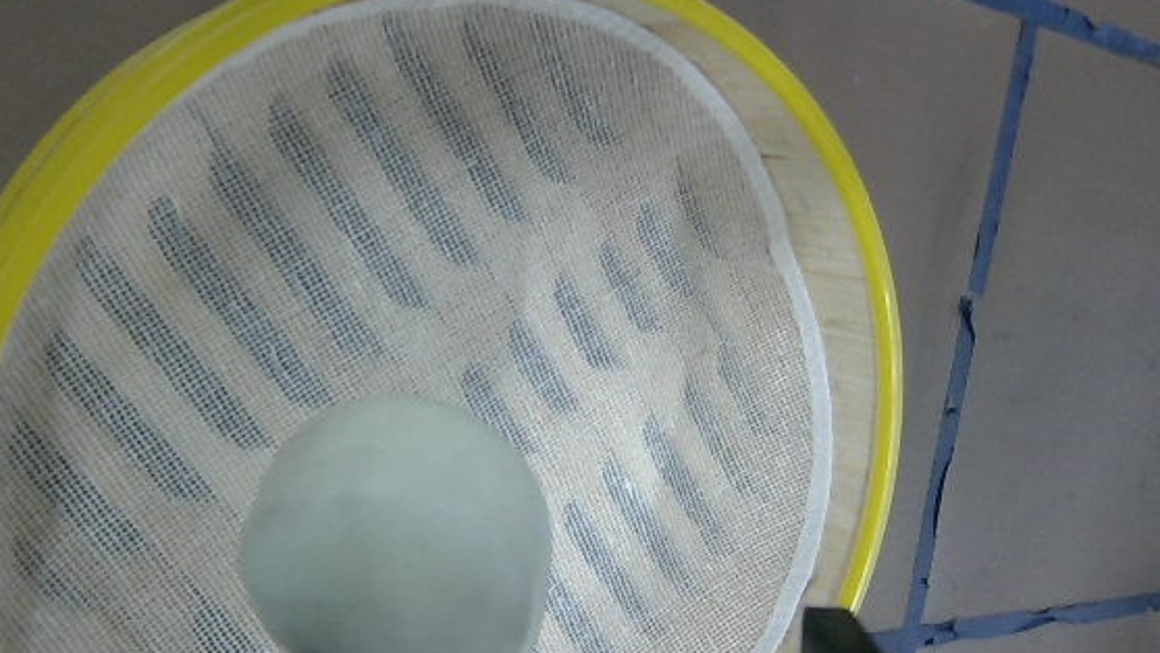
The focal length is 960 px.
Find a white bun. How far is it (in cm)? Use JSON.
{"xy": [404, 589], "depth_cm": 16.8}
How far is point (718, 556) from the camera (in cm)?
27.6
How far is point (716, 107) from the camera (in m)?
0.240
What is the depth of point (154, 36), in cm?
20.7
